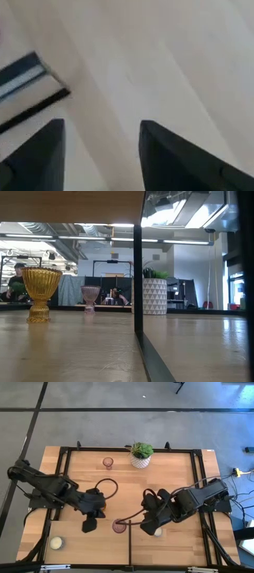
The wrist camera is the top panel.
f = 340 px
The distance from the camera to the surface at (193,50) is 412 mm.
From the viewpoint of this photo, the surface at (246,84) is 412 mm away.
The distance between the lens and the surface at (155,7) is 414 mm.
From the look of it, the surface at (165,189) is 88 mm from the camera.
Straight-line distance, the surface at (13,104) to the surface at (142,75): 158 mm.
The surface at (13,104) lies at roughly 392 mm from the camera.
The range from the camera to the surface at (34,114) is 393 mm.
The surface at (142,75) sits 405 mm from the camera.
